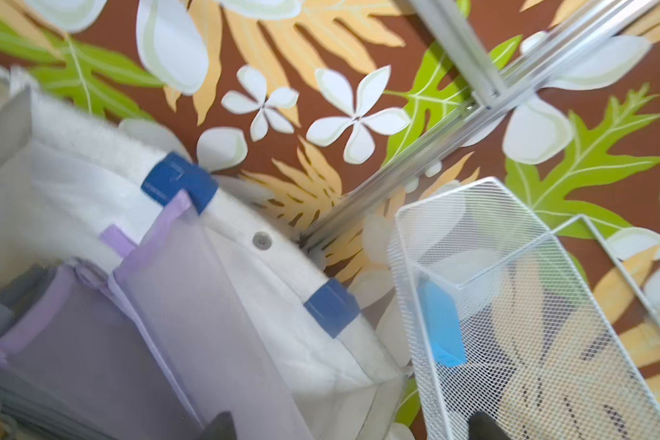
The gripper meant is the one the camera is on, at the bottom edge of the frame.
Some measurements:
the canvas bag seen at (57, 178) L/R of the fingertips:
Left.
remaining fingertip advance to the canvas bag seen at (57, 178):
12.5 centimetres.
